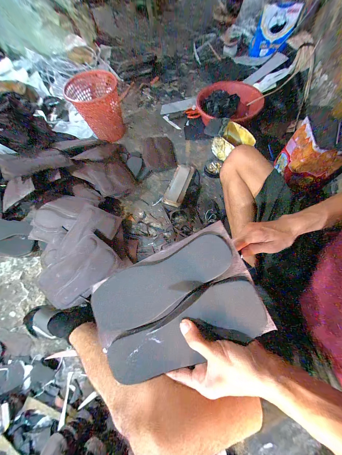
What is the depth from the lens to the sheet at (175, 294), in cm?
24.2
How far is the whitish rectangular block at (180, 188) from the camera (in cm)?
69.4
